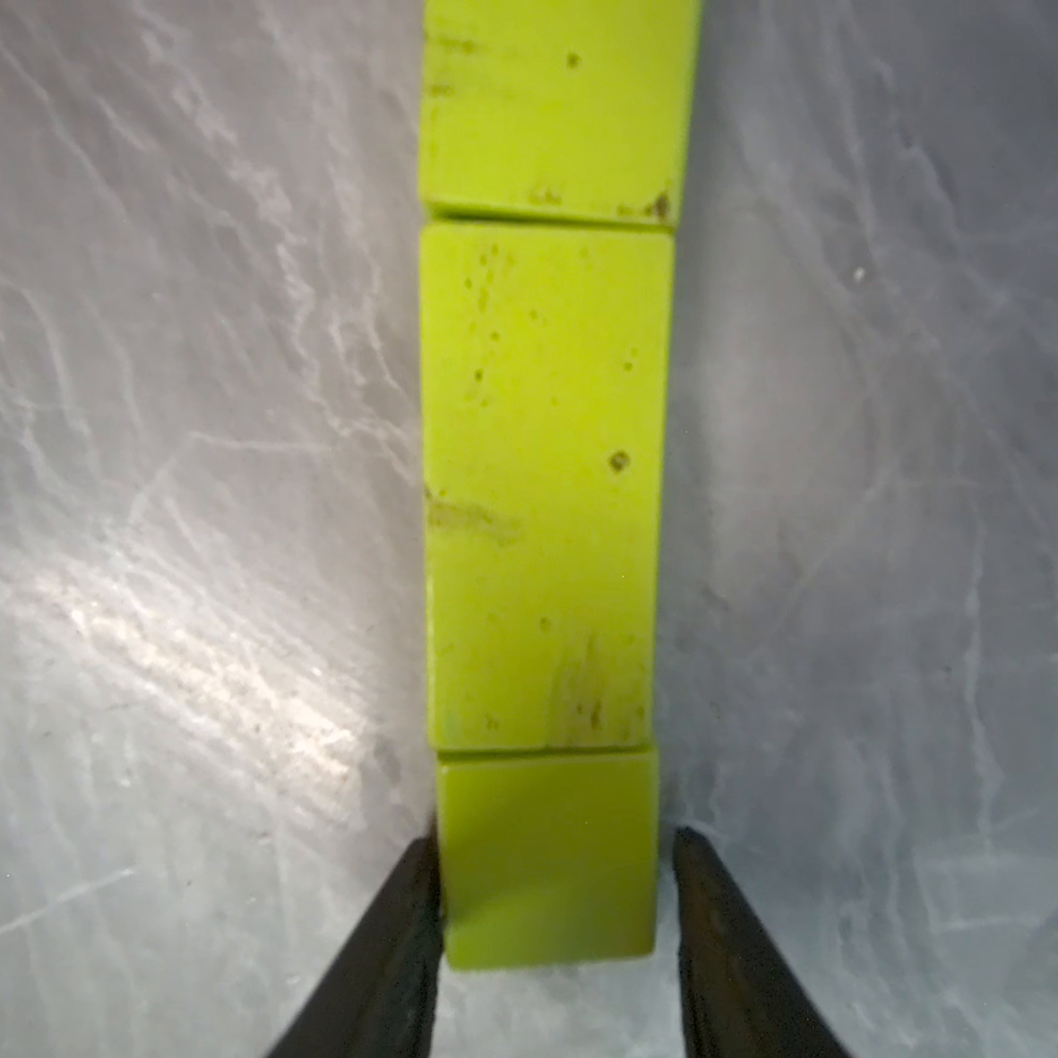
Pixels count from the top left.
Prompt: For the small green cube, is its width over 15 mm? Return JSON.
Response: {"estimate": true}

